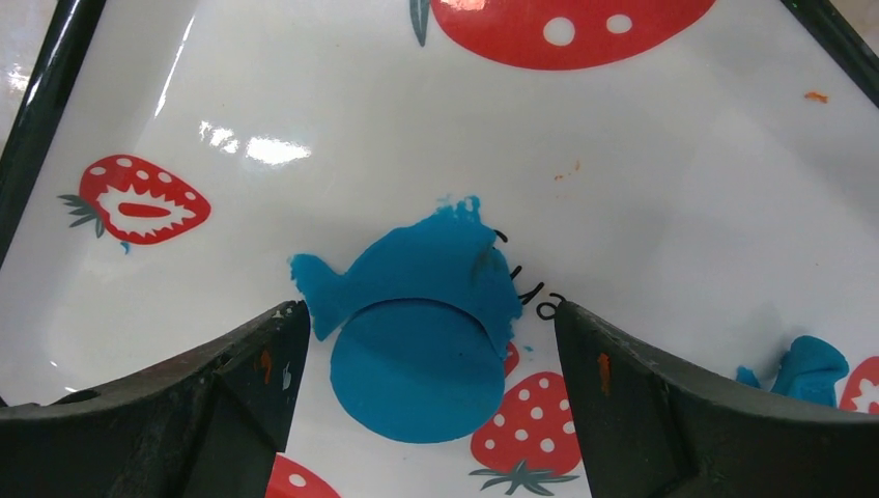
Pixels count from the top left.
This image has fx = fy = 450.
1. In comparison with the white strawberry tray near (x=279, y=127), is the smooth round blue dumpling wrapper positioned left or right in the photo?
(a) left
(b) right
(b)
2. The white strawberry tray near (x=279, y=127) remains still. In the picture, must the smooth round blue dumpling wrapper travel down or up to get to it?
(a) up
(b) down
(a)
